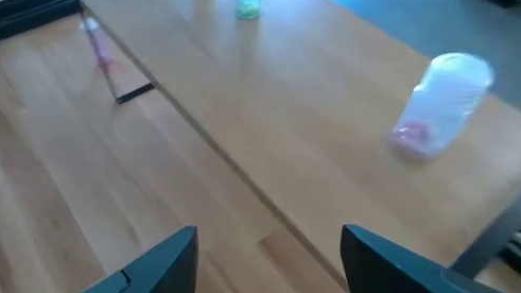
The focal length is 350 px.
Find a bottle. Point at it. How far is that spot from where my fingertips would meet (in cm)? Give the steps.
Where the fingertips would meet: pixel (277, 239), depth ≈ 10.9 cm
Bottle: pixel (444, 101), depth ≈ 19.7 cm
Forward = object depth - fingertip depth = 19.7 - 10.9 = 8.8 cm
Right of the fingertips ≈ 10.5 cm
Down from the fingertips ≈ -6.4 cm
Total distance = √(forward² + right² + down²) = √(8.8² + 10.5² + (-6.4)²) = 15.1 cm
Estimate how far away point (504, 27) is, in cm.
198.9
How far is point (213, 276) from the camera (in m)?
0.331
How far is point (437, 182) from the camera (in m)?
0.219
